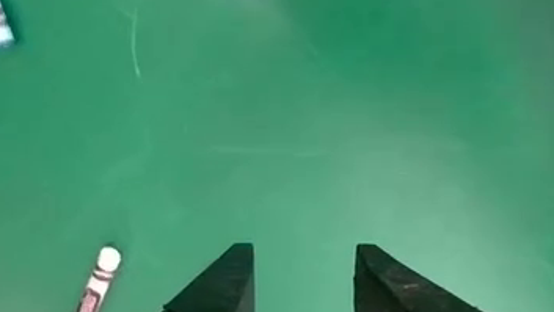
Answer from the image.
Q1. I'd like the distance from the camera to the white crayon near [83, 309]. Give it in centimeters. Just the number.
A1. 21.4

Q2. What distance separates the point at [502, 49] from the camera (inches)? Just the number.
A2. 6.5

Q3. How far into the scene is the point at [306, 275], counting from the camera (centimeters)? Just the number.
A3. 20.1

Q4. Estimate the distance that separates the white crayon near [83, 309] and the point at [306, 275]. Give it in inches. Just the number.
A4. 3.9

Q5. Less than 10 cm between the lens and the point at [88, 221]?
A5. No

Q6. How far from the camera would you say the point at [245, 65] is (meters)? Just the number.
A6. 0.179

